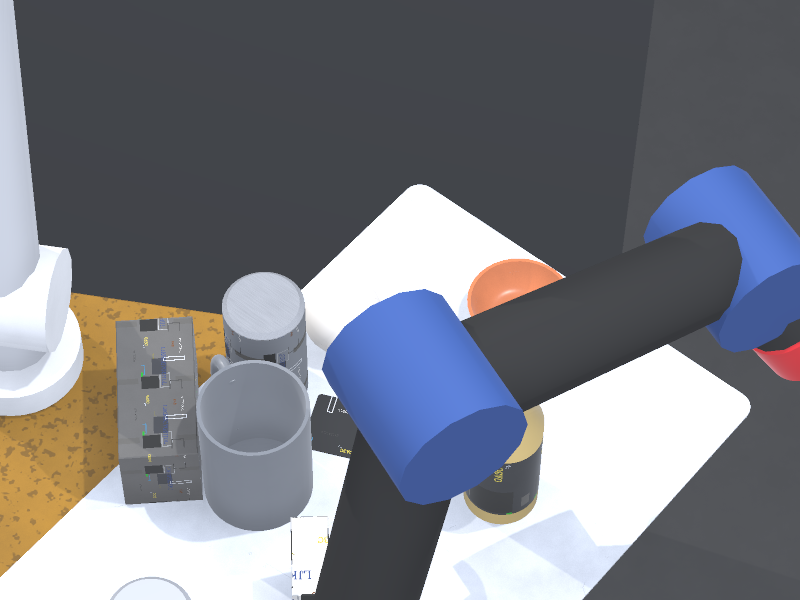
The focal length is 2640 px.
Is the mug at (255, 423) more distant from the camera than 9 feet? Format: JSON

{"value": false}

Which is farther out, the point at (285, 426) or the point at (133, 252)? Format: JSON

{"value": "point at (133, 252)"}

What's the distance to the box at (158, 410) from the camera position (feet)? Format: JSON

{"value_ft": 6.9}

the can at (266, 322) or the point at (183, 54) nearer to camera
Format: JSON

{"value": "can at (266, 322)"}

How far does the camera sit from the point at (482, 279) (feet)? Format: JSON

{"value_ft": 7.3}

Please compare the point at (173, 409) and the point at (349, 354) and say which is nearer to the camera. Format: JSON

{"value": "point at (349, 354)"}

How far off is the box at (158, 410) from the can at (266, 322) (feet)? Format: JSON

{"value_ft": 0.4}

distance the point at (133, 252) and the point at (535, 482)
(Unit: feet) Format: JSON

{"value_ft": 2.7}

